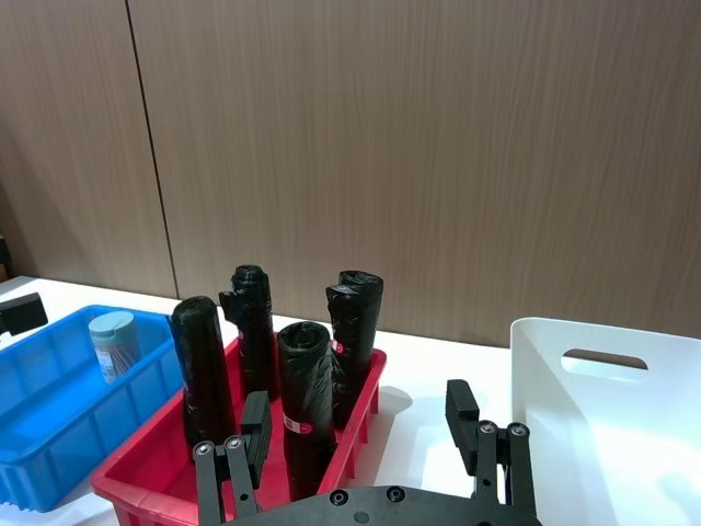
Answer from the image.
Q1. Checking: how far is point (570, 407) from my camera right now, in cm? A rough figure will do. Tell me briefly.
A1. The depth of point (570, 407) is 47cm.

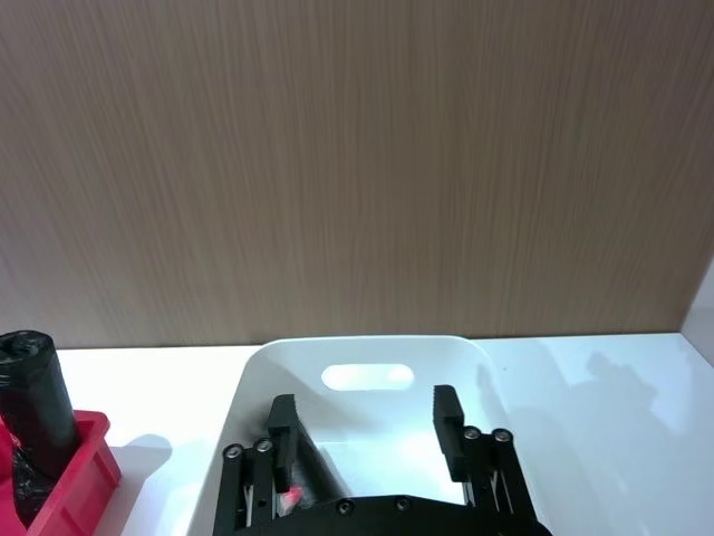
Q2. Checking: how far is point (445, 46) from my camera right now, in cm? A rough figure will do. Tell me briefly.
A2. The depth of point (445, 46) is 37cm.

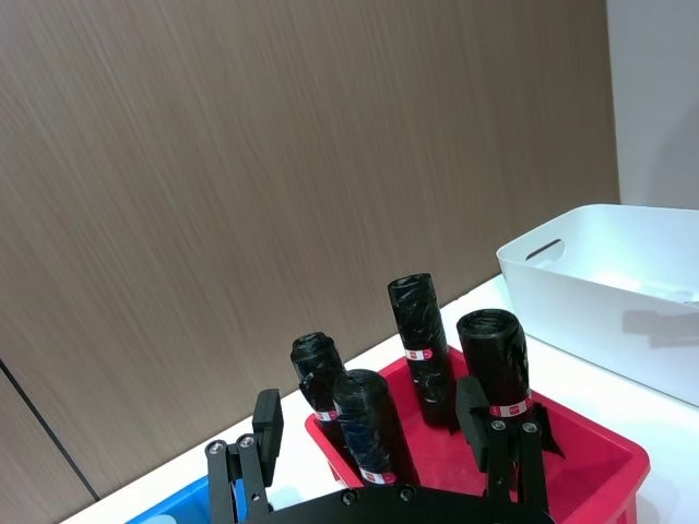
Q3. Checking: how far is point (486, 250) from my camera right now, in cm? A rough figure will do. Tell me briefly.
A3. The depth of point (486, 250) is 73cm.

